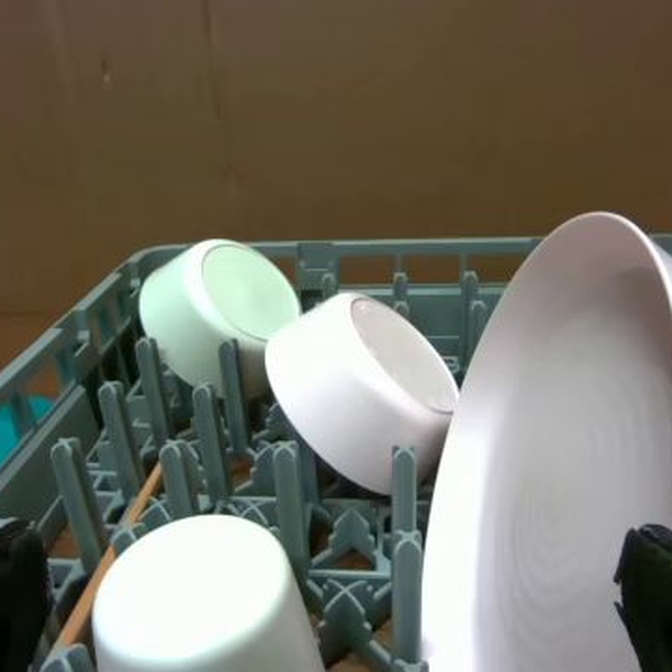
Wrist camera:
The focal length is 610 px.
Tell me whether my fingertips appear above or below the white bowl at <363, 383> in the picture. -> below
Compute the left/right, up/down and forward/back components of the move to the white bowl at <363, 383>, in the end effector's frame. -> 0.013 m to the right / 0.071 m down / 0.182 m forward
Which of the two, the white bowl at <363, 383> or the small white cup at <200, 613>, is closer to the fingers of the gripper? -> small white cup
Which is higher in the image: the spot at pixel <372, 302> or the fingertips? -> the spot at pixel <372, 302>
